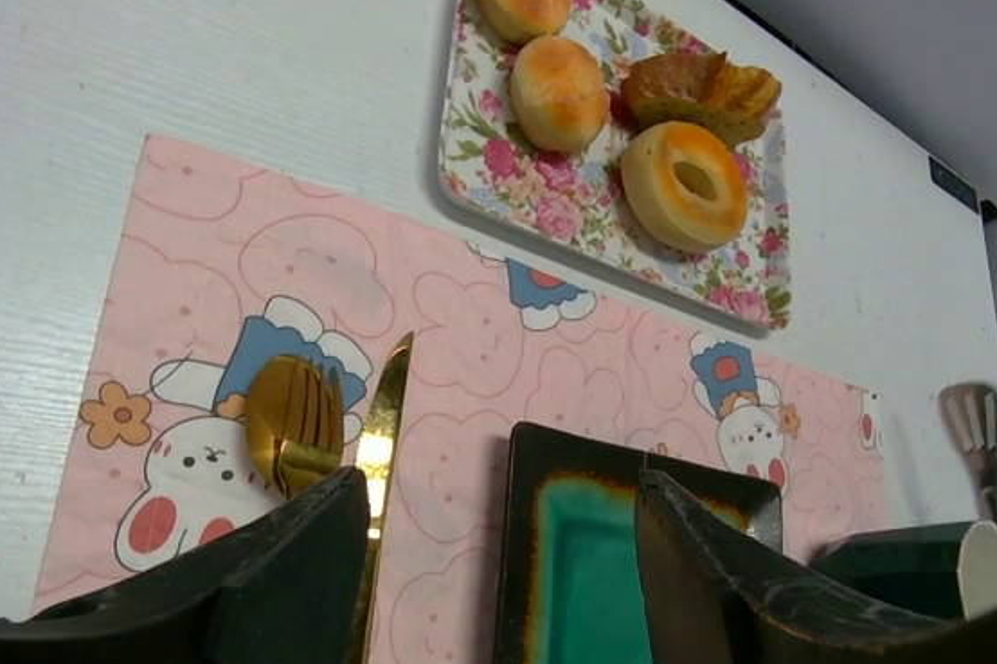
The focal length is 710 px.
Query: If this photo were flipped upside down, would the gold knife at (380,434) appear below the bread at (560,98)?
[A] no
[B] yes
Result: [A]
Query: Is this statement true or false: the bread at (560,98) is not to the right of the gold knife at (380,434)?
[A] true
[B] false
Result: [B]
